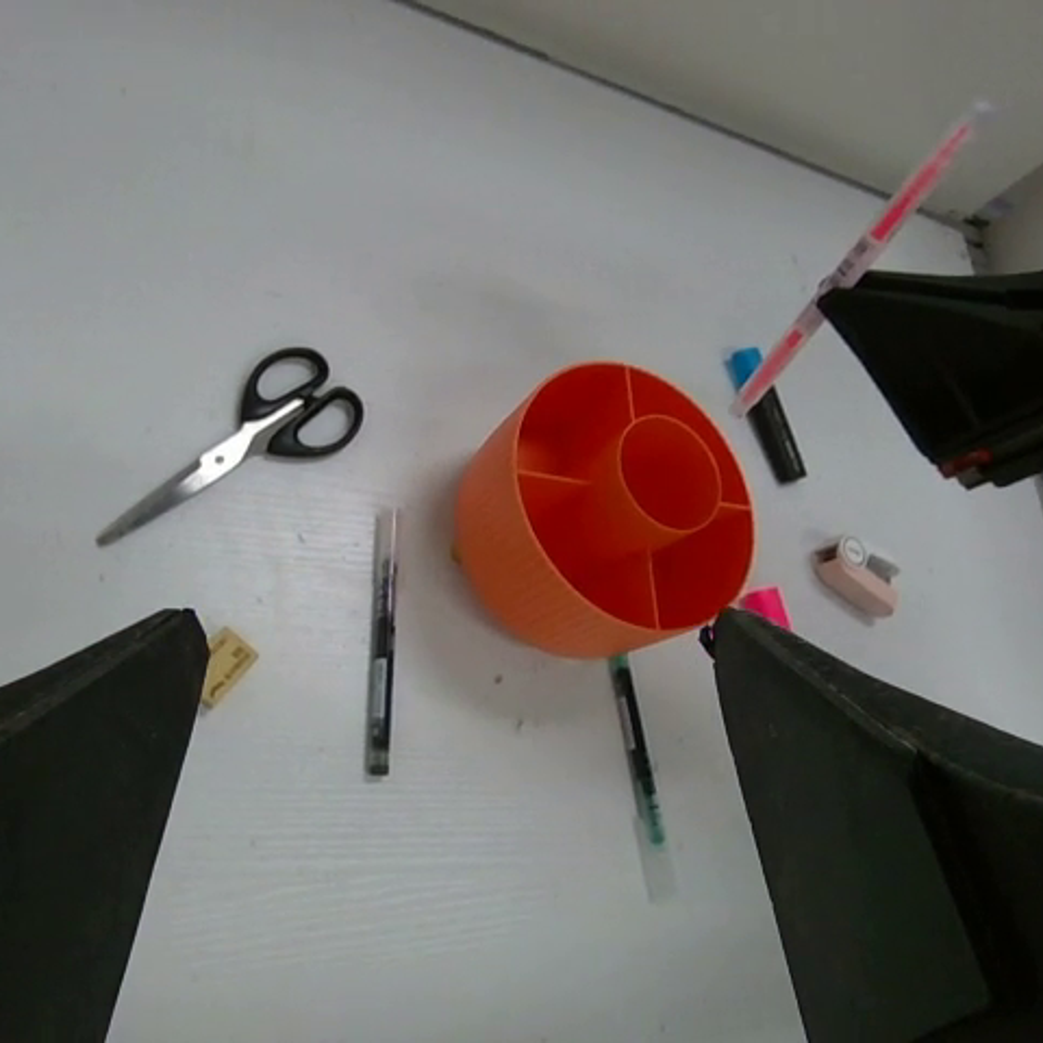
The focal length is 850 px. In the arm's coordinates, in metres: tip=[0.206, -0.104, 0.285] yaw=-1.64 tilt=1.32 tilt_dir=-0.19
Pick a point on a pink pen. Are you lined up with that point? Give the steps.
Pink pen: at (922, 183)
Going straight down, the gripper lands at: (216, 790)
Offset right in the picture: about 0.183 m
Offset up in the picture: about 0.189 m
Picture right, in the arm's axes = (cos(yaw), sin(yaw)) = (cos(-1.64), sin(-1.64)) = (-0.069, -0.998)
Picture up, in the arm's axes = (-sin(yaw), cos(yaw)) = (0.998, -0.069)
Move = offset right * picture right + offset up * picture up = 0.183 * (-0.069, -0.998) + 0.189 * (0.998, -0.069) = (0.176, -0.196) m
Target = tip + move = (0.206, -0.104) + (0.176, -0.196) = (0.382, -0.300) m
Length of the move = sqrt(0.176^2 + (-0.196)^2) = 0.263 m
Lined up (within 0.02 m)? 0.263 >= 0.02, so no
